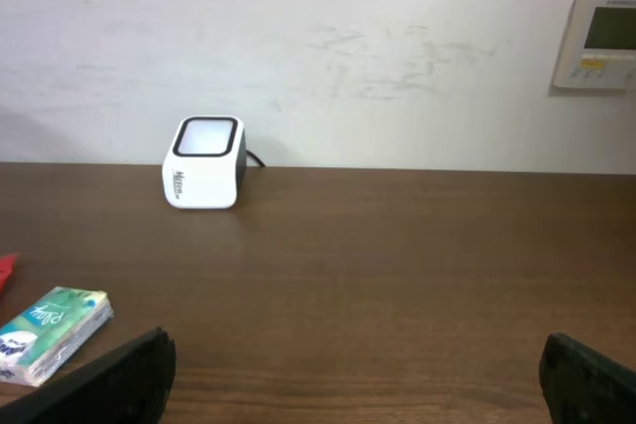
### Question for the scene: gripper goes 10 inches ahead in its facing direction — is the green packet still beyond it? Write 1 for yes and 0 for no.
0

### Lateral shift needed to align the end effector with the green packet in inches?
left by 8.9

